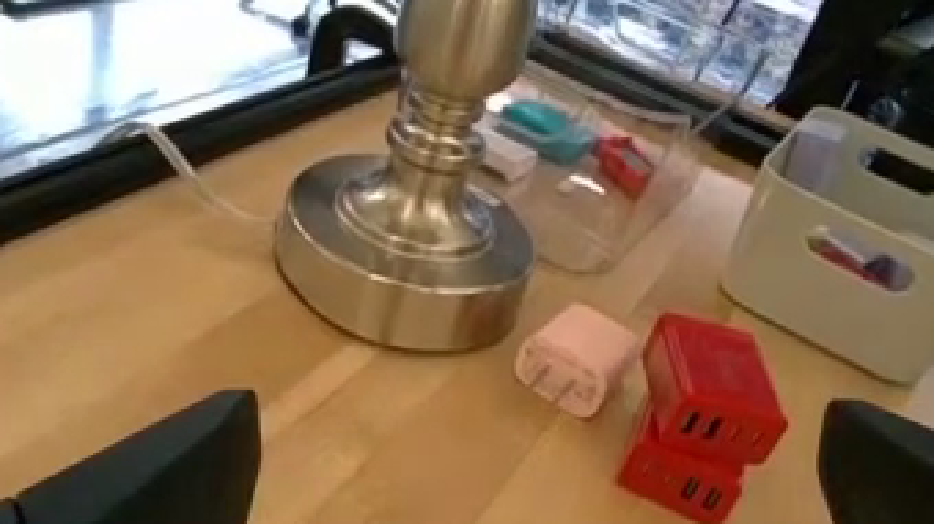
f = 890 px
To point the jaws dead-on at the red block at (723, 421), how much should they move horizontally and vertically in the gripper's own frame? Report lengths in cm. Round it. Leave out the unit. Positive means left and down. [-9, 11]
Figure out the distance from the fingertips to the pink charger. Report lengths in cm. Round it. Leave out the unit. 29
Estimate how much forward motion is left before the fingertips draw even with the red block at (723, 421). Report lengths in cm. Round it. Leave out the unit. 21
